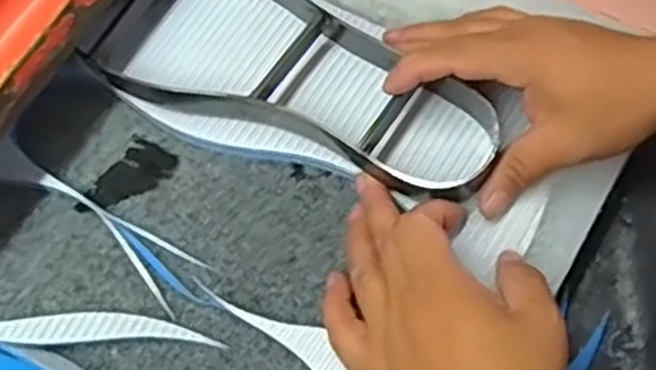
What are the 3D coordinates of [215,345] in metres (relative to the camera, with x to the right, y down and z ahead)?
(-0.059, 0.085, 0.417)

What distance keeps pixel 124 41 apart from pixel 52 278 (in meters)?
0.145

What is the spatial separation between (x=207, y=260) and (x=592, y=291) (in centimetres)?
21.6

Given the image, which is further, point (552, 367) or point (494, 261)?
point (494, 261)

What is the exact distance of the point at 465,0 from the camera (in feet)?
1.531

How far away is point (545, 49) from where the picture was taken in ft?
1.219

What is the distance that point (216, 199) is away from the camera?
44.8cm

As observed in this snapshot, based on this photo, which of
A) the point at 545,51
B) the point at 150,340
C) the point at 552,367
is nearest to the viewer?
the point at 552,367

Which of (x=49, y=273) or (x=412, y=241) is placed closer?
(x=412, y=241)

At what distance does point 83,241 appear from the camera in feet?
1.479

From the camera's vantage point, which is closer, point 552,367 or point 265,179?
point 552,367

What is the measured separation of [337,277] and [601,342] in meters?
0.150

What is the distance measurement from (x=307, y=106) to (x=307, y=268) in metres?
0.096

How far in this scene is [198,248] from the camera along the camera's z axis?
1.436 ft

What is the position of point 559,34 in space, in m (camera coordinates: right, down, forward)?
(0.113, -0.074, 0.371)

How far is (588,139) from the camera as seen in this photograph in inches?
14.87

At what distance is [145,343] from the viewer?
1.383ft

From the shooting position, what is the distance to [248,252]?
1.423 feet

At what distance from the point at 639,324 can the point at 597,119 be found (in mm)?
122

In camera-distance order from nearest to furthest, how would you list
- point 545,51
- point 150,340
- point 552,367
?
1. point 552,367
2. point 545,51
3. point 150,340

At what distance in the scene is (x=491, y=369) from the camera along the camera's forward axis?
1.079ft

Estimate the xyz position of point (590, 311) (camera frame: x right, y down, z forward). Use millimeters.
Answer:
(146, 71, 424)

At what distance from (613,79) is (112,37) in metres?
0.287
